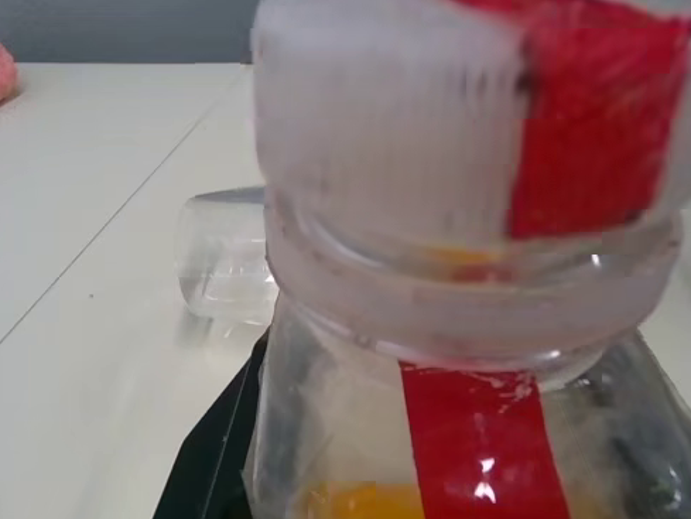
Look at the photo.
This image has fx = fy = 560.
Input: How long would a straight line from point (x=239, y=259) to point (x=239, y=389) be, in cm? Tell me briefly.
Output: distance from point (x=239, y=259) to point (x=239, y=389) is roughly 17.7 centimetres
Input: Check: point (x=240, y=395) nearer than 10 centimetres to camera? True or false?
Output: True.
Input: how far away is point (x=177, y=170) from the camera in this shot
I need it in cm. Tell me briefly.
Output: Seen from the camera, point (x=177, y=170) lies at a depth of 41.0 centimetres.
